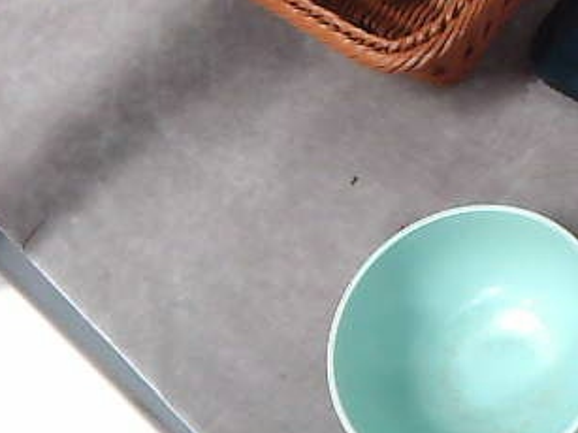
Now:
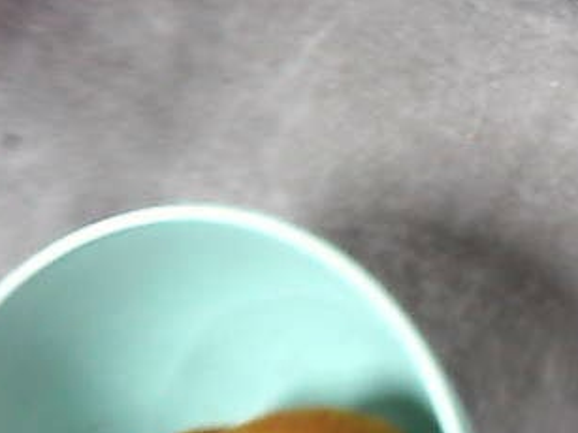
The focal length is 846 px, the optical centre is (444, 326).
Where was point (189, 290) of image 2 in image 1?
[469, 253]
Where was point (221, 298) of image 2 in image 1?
[482, 259]
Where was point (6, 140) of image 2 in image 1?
[353, 180]
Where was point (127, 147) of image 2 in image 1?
[423, 191]
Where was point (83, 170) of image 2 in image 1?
[396, 199]
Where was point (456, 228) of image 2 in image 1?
out of view
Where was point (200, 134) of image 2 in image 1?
[465, 189]
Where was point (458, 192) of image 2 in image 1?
out of view
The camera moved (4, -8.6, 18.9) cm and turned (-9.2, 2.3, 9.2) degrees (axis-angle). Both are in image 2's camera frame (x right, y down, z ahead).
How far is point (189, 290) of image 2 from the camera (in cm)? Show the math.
Same point in image 1: (469, 253)
Lens distortion: small
Without the rotation = (469, 253) rotated by (9.2, -2.3, -9.2) degrees = (412, 113)
Parallax in x = 412 − 189 = 223 px
Pixels from centre = 412 − 444 = -32 px
Depth = (focal length × move right − pixels from centre × move ahead) / parallax = (846 × 4 − (-32) × 18.9) / 223 = (3384 − (-604.8)) / 223 = 3988.8 / 223 = 17.9 cm
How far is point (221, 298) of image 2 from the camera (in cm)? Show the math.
Same point in image 1: (482, 259)
Lens distortion: small
Without the rotation = (482, 259) rotated by (9.2, -2.3, -9.2) degrees = (426, 117)
Parallax in x = 426 − 221 = 205 px
Pixels from centre = 426 − 444 = -18 px
Depth = (focal length × move right − pixels from centre × move ahead) / parallax = (846 × 4 − (-18) × 18.9) / 205 = (3384 − (-340.2)) / 205 = 3724.2 / 205 = 18.2 cm
